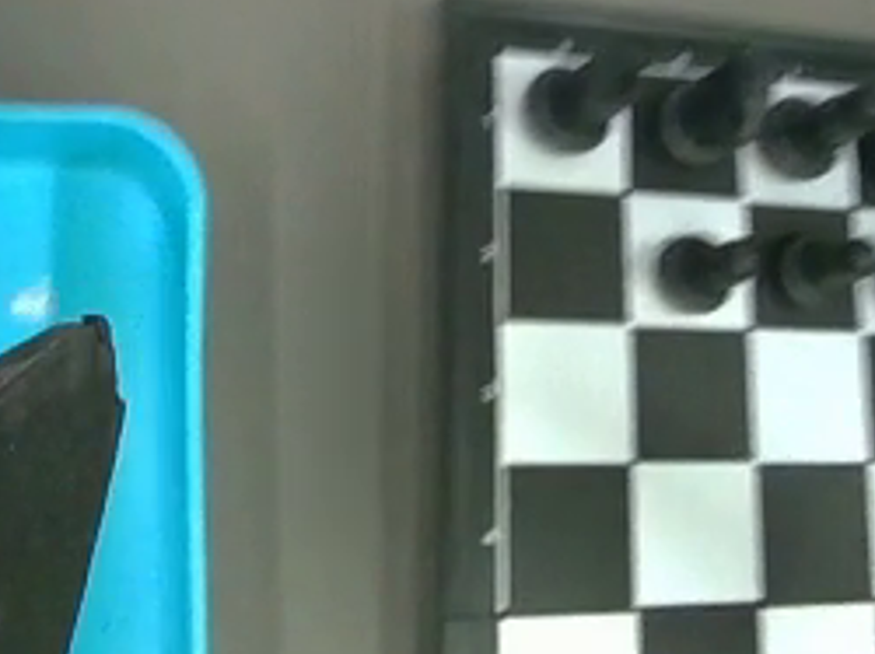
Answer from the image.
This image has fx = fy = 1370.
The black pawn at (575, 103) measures 0.03 m across.
